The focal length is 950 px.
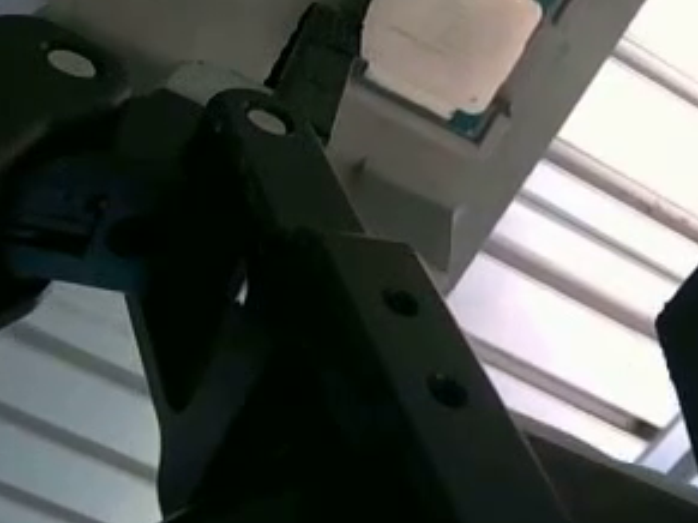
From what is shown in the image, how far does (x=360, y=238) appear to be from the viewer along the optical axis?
93mm

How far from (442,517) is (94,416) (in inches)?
12.87

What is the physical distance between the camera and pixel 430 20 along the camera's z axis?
0.26 meters

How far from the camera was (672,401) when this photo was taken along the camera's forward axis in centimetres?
34.1

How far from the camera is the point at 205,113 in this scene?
0.372ft

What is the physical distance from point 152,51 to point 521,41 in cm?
11.0

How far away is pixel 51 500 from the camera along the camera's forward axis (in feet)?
1.32

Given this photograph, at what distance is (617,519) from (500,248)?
23.1cm

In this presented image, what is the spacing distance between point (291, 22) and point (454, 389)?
214mm

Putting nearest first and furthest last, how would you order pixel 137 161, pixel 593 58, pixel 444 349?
pixel 444 349 < pixel 137 161 < pixel 593 58

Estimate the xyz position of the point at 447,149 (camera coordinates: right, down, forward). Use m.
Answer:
(0.030, -0.034, 0.291)

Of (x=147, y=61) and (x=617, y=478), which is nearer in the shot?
(x=617, y=478)

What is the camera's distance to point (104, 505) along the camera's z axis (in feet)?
1.31

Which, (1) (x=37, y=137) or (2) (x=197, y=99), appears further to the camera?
(2) (x=197, y=99)

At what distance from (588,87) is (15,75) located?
0.21 m

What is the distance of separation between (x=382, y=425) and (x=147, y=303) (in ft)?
0.16

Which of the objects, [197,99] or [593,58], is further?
[593,58]

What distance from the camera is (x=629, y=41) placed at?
10.66 inches

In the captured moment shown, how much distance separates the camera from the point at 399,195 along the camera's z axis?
0.29 metres

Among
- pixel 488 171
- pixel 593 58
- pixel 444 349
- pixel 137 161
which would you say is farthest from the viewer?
pixel 488 171

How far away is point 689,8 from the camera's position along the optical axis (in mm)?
264

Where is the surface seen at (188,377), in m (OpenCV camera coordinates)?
(-0.017, 0.012, 0.104)

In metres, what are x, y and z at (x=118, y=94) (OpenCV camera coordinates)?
(-0.025, -0.018, 0.108)
